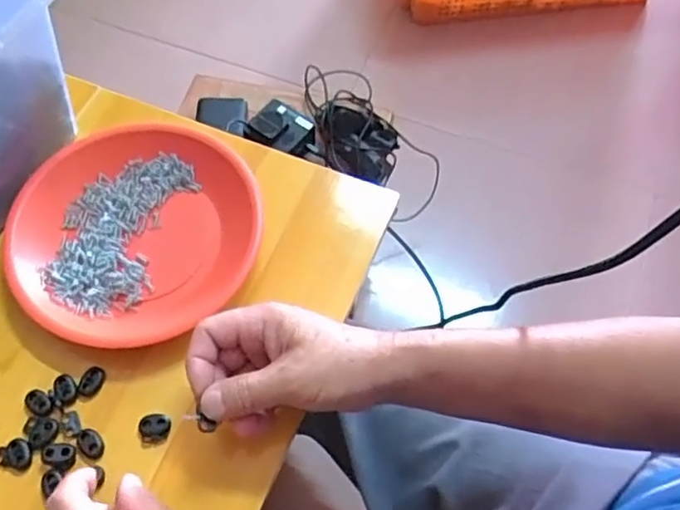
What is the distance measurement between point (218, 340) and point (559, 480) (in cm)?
30.5

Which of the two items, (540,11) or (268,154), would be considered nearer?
(268,154)

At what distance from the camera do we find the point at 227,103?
0.881 metres

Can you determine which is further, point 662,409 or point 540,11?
point 540,11

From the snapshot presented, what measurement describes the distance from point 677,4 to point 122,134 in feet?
4.692

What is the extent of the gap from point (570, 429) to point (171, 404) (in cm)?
26.8

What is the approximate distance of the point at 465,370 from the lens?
38.8 cm

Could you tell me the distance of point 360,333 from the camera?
0.390 metres

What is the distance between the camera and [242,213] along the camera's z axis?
1.572 ft

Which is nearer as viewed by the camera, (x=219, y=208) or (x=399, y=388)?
(x=399, y=388)

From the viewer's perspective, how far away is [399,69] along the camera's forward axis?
53.07 inches

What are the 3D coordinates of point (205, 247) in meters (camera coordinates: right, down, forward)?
(-0.108, -0.006, 0.483)

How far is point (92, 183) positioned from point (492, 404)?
14.16 inches

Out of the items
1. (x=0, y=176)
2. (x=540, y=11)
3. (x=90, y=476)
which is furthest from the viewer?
(x=540, y=11)

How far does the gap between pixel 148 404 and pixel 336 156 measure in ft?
1.602

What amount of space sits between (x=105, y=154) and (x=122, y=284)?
11.8 cm

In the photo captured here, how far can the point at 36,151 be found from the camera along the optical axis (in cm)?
48.6

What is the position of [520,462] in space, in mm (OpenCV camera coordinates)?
(149, 172, 514)

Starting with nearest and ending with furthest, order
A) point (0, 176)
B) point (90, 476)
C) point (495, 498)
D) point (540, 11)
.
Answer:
point (90, 476), point (0, 176), point (495, 498), point (540, 11)

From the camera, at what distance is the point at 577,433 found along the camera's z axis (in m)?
0.403

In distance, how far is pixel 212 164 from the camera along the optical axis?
50.2cm

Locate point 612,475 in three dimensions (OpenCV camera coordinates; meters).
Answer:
(0.215, 0.174, 0.493)

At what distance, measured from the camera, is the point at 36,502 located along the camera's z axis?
1.285 feet
